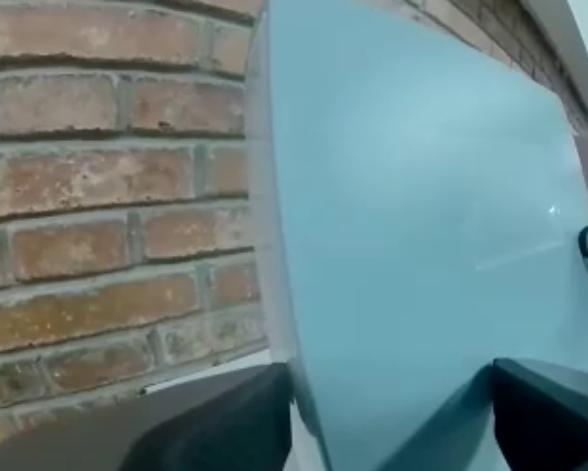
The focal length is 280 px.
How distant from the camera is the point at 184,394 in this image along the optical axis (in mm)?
65

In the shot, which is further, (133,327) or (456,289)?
(133,327)

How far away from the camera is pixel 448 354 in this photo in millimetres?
73

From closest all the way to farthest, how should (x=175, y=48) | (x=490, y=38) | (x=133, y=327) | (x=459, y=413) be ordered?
1. (x=459, y=413)
2. (x=175, y=48)
3. (x=133, y=327)
4. (x=490, y=38)

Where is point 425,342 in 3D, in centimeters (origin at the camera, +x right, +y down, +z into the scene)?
(3.5, 3.1, 7.2)

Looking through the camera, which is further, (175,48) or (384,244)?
(175,48)

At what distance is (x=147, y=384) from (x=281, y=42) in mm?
349

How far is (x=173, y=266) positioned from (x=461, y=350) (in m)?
0.28

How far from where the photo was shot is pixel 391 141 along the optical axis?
3.13 inches

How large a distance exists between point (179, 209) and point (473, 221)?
26.2cm

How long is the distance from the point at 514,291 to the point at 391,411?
6.3 centimetres

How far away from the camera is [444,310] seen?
75 mm

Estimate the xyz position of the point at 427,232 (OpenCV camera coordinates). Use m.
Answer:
(0.039, -0.001, 0.078)

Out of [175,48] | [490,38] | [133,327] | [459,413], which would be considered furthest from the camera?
[490,38]

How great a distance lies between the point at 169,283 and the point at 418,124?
11.05 inches

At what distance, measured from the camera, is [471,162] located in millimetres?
84

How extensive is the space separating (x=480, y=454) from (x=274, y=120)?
125 mm

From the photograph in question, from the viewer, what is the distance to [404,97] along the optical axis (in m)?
0.08

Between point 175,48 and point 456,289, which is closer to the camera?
point 456,289

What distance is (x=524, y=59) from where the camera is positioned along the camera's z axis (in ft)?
1.72

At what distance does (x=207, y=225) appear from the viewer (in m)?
0.30

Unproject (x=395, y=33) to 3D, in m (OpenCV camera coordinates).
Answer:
(0.032, -0.075, 0.087)

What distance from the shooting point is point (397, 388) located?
0.223 feet
